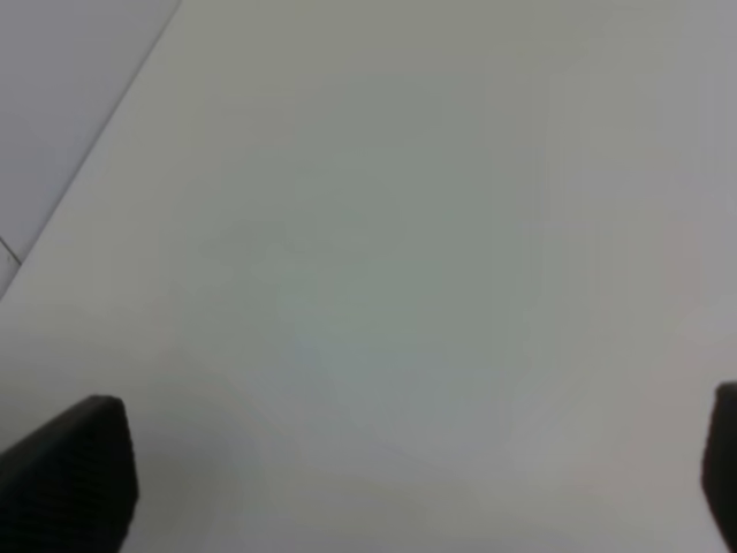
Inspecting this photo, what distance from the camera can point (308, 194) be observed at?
434 mm

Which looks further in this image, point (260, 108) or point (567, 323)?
point (260, 108)

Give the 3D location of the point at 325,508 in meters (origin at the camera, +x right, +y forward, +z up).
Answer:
(-0.018, 0.306, -0.103)

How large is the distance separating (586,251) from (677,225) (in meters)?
0.059

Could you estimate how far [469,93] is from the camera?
496 mm

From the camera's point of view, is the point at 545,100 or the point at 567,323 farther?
the point at 545,100

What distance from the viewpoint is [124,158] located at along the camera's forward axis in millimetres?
461

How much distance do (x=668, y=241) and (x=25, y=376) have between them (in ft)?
1.155

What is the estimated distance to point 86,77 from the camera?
0.488 meters

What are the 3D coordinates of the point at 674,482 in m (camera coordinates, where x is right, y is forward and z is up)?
(0.135, 0.311, -0.092)

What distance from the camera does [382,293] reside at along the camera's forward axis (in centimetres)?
38.2

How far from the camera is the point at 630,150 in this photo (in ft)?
1.483

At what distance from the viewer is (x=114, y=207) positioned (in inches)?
16.98

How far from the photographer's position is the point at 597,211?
418 millimetres

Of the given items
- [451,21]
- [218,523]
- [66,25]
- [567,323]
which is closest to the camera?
[218,523]

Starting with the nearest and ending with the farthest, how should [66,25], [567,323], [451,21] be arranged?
[567,323], [66,25], [451,21]

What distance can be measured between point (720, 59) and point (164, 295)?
0.422 meters

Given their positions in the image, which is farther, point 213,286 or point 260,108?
point 260,108

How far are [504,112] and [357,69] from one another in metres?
0.115

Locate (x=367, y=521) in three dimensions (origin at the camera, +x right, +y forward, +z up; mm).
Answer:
(0, 302, -107)

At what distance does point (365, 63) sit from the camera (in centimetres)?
52.4

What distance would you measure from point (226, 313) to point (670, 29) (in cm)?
40.6

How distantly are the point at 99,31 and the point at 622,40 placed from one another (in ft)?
1.258
